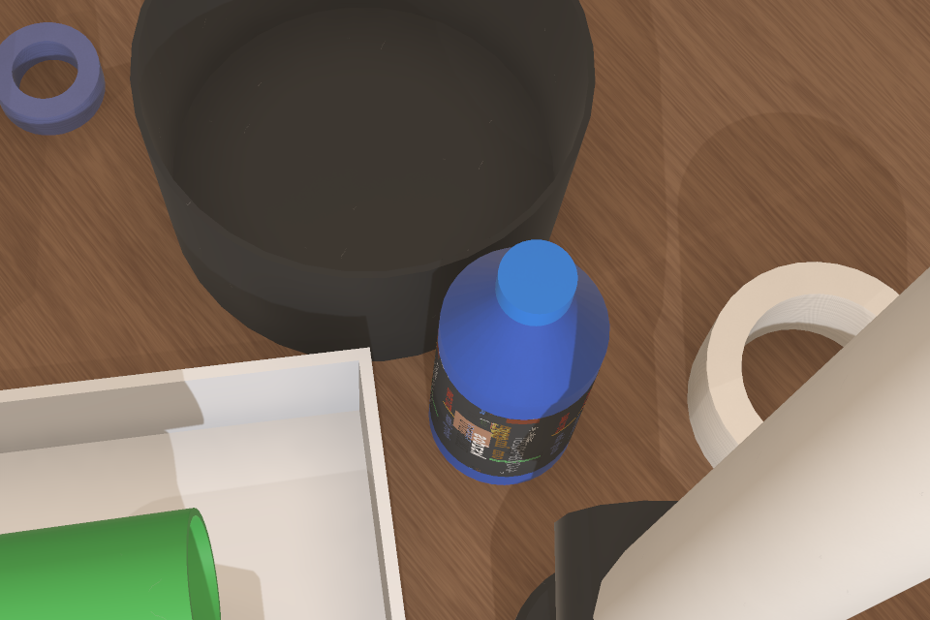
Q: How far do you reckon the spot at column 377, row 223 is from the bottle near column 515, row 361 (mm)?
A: Close to 188 mm.
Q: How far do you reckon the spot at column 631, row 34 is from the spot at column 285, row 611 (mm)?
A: Close to 344 mm.
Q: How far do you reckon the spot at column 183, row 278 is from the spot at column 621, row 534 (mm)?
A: Close to 290 mm.
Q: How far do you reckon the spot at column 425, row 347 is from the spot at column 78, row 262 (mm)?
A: Close to 173 mm.
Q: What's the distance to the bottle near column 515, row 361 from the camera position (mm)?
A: Around 644 mm.
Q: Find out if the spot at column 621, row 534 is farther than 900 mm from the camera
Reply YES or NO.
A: NO
